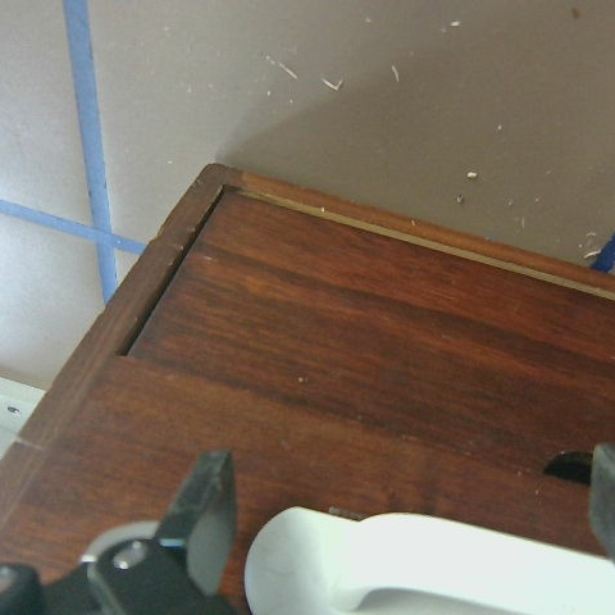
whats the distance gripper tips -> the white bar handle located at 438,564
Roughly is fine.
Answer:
4 cm
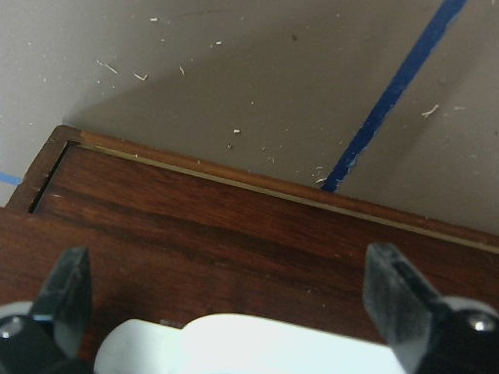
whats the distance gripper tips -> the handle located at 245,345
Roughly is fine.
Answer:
6 cm
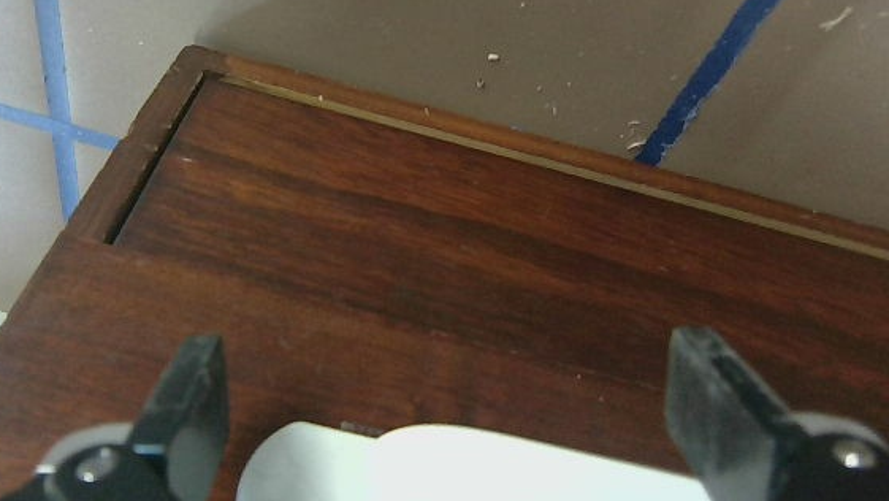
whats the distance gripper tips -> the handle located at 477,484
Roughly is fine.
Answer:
5 cm
